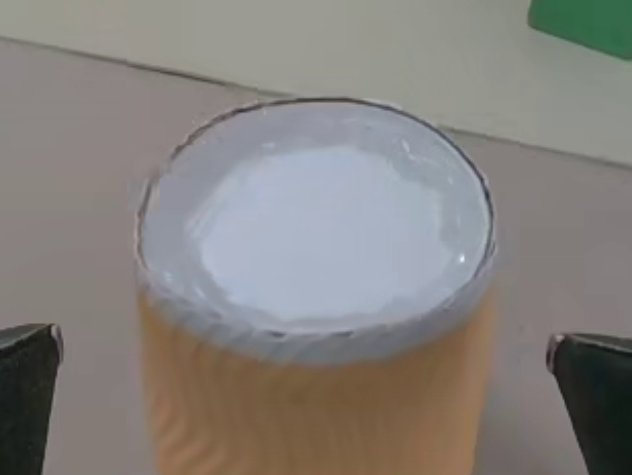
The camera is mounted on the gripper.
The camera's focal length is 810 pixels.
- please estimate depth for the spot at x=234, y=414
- approx. 0.128 m
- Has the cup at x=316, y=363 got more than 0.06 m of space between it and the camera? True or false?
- true
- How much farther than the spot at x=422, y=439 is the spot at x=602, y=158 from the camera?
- approx. 0.148 m
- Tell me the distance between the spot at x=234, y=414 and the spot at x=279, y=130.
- approx. 0.051 m
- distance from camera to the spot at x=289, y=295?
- approx. 0.121 m
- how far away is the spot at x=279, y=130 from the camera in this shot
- approx. 0.145 m
